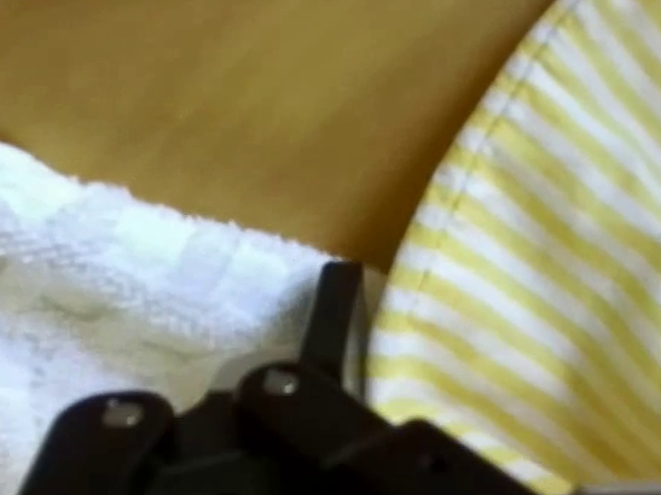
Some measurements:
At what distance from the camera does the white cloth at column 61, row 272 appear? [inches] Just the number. 5.6
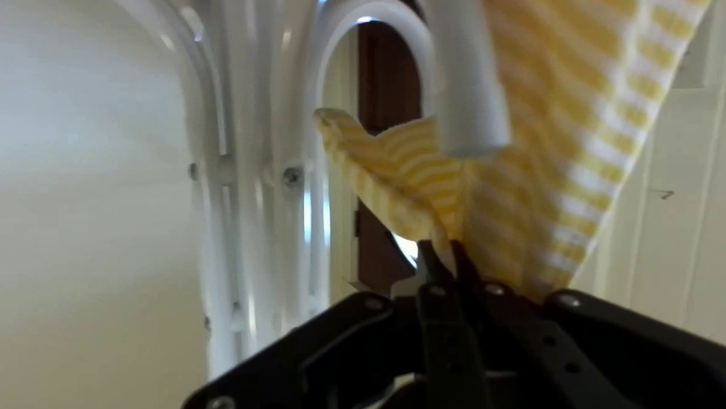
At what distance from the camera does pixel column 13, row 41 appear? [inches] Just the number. 44.3
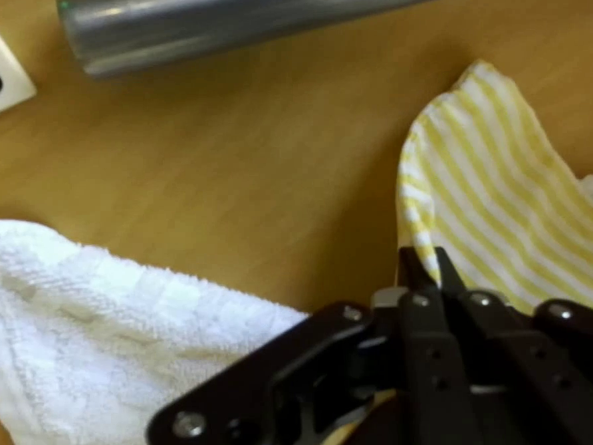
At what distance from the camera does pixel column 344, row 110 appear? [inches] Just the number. 6.2
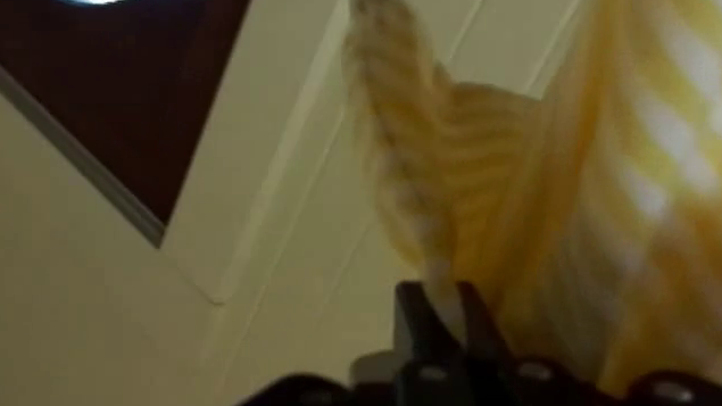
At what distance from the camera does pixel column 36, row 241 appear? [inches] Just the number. 48.8
